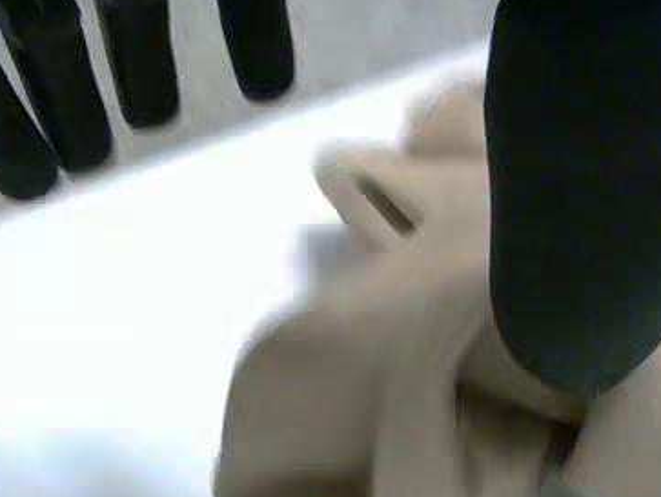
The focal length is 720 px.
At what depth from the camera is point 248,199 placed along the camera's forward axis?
54.1 centimetres

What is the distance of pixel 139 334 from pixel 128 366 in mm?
33

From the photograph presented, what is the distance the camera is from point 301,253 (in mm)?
440

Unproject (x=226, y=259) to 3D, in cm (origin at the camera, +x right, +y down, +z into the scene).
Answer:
(-6.5, 0.7, 44.3)

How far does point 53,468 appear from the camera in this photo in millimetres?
268

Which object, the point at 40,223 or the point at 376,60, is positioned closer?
the point at 40,223

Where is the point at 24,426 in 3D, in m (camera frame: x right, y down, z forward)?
(-0.134, 0.078, 0.297)

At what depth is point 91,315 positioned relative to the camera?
0.393 metres

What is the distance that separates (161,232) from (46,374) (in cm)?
17.9

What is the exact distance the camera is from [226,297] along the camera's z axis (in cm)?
39.6

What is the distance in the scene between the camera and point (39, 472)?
267mm

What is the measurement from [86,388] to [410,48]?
0.676 metres

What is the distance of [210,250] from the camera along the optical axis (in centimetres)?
46.1

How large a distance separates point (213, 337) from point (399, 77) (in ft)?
1.897

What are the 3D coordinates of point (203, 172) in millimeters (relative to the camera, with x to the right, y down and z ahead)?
(-113, -67, 627)

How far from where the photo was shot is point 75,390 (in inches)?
12.70

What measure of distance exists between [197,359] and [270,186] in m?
0.245

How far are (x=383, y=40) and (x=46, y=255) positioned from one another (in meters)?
0.512

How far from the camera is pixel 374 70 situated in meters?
0.861
